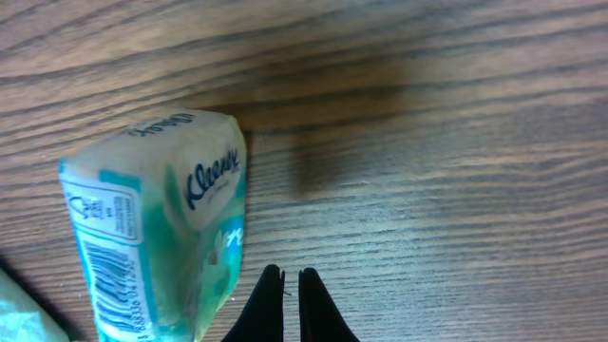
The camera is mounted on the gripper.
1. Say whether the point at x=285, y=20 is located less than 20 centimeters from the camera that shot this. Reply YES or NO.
YES
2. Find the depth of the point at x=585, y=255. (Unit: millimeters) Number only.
111
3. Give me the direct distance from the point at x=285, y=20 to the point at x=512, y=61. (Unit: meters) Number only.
0.069
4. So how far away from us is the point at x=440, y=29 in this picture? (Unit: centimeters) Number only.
9.0
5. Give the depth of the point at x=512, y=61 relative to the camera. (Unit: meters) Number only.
0.090
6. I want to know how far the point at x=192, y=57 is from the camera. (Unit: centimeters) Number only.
10.1
